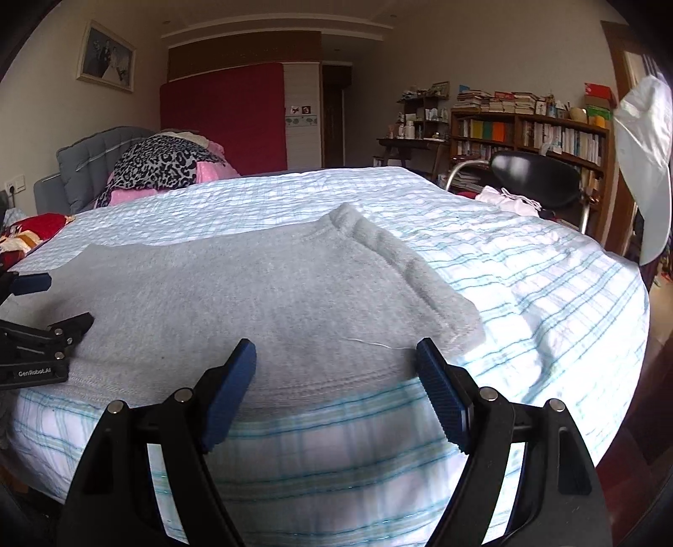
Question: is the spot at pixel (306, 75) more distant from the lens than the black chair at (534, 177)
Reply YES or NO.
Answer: YES

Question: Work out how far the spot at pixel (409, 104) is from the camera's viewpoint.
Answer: 283.9 centimetres

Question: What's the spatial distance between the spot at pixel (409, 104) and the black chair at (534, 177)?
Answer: 284.1 centimetres

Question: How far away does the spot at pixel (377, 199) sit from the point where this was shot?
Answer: 51.2 centimetres

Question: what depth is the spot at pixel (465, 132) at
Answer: 202.4 centimetres

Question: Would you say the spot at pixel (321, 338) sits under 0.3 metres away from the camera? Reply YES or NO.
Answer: YES

